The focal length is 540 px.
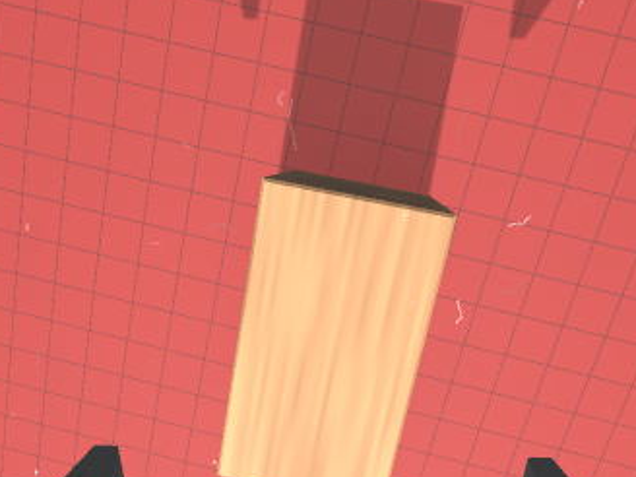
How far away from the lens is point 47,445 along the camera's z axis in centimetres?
24.8

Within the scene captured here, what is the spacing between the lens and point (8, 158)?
0.751ft

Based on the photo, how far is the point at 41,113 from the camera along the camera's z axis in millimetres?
225

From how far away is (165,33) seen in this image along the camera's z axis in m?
0.22

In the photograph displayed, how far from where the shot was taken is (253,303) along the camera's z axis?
154 mm

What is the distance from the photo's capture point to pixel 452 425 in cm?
22.8

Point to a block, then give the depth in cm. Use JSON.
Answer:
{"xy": [332, 334], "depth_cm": 15.4}

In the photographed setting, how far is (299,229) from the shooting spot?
15.0cm

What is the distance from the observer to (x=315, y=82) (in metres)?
0.21
